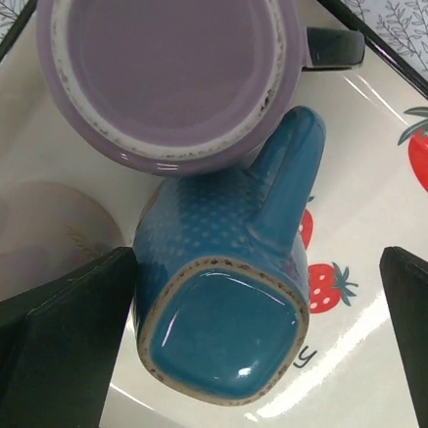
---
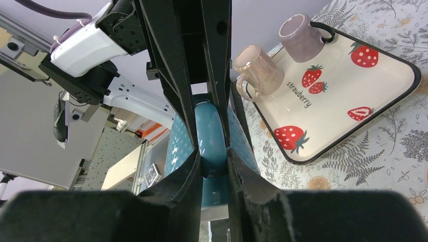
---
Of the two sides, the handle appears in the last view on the right.
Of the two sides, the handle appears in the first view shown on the right.
